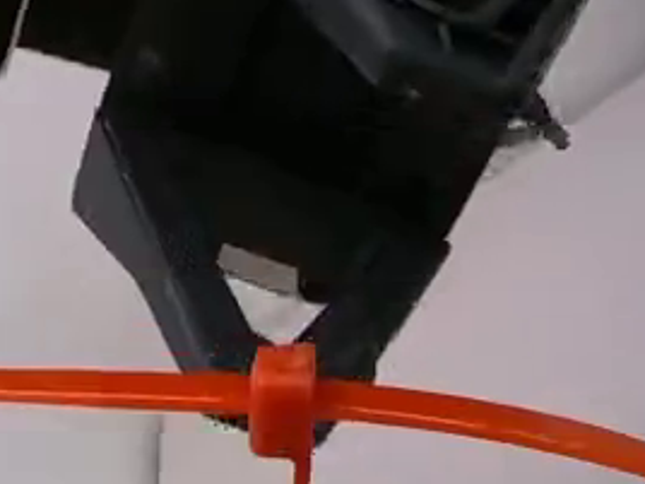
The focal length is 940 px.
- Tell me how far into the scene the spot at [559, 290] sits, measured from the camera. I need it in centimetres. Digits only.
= 77.0
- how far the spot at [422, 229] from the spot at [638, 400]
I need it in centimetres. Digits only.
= 49.9
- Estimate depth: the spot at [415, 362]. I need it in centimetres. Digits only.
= 81.6
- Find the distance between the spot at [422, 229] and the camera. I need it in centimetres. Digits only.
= 17.6
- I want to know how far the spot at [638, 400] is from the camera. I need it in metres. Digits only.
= 0.625
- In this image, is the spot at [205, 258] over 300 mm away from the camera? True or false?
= False.
